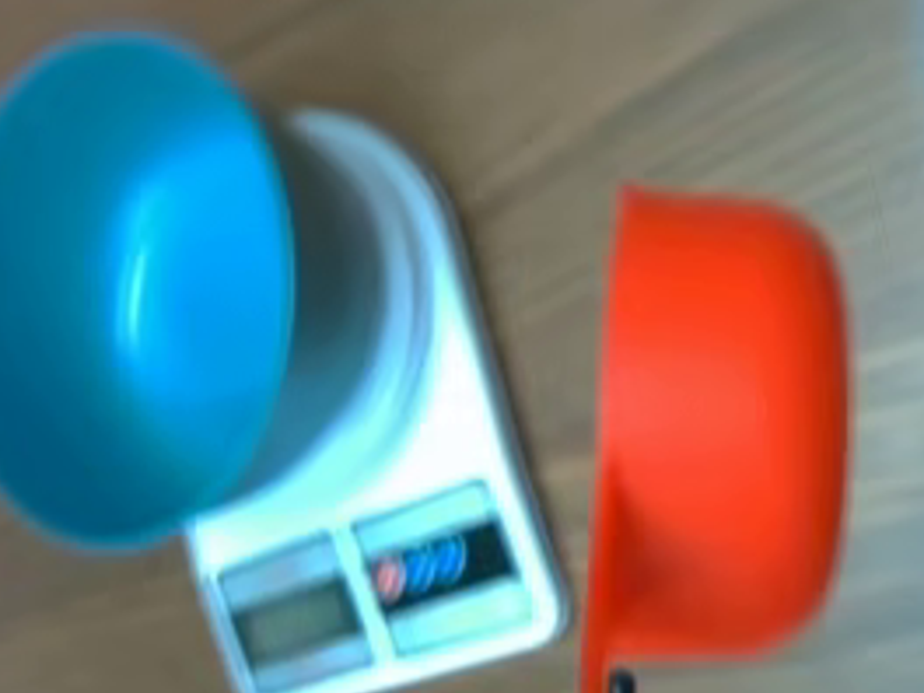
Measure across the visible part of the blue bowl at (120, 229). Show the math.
True size ~ 16.6 cm
Opposite edges: (113, 36), (113, 547)
Apparent size = 547 - 36 = 511 px
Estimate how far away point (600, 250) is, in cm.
39.9
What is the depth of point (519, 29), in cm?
41.4
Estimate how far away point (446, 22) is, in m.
0.429
